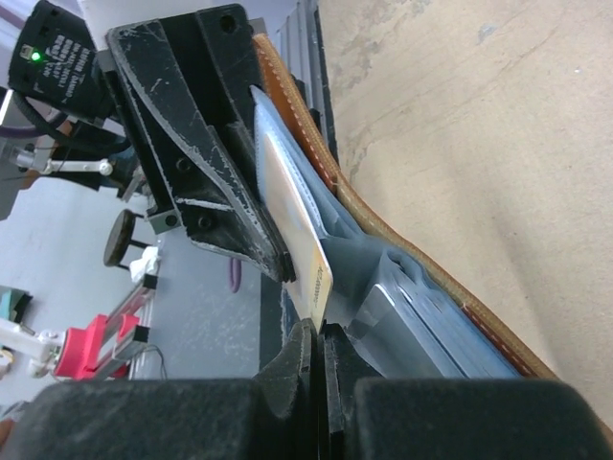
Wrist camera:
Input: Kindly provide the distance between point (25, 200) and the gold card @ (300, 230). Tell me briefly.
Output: Close to 323.2 centimetres.
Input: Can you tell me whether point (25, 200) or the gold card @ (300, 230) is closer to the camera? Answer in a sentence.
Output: The gold card @ (300, 230) is nearer.
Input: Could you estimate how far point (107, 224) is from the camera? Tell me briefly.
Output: Depth: 296.4 centimetres.
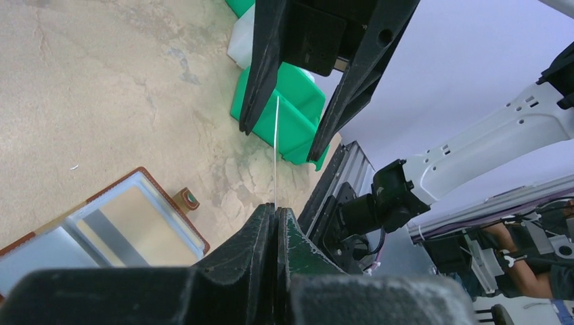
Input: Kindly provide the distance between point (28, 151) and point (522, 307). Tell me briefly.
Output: Close to 314.9 centimetres.
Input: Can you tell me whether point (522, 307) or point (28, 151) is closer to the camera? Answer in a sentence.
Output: Point (28, 151) is nearer.
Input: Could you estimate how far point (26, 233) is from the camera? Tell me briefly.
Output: Depth: 19.1 centimetres.
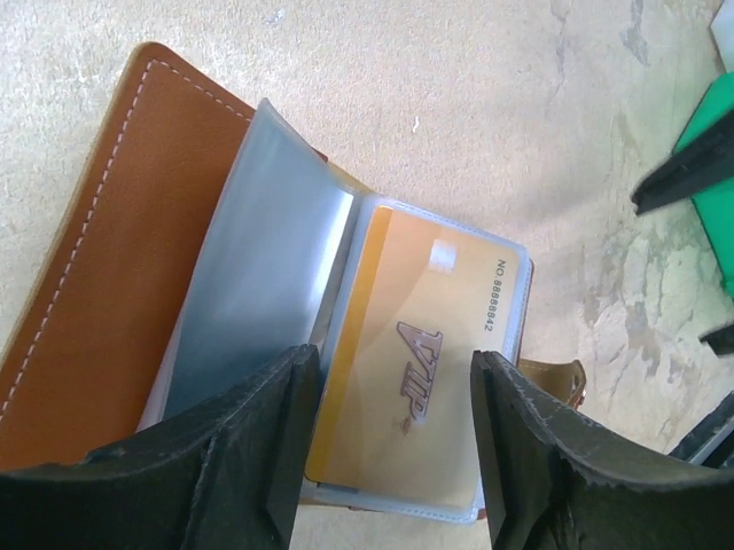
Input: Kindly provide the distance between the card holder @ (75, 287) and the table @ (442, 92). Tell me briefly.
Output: Close to 14.5 centimetres.
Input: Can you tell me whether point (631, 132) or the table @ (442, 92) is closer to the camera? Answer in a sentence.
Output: The table @ (442, 92) is nearer.
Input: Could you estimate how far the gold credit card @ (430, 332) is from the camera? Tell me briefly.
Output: Depth: 15.6 centimetres.
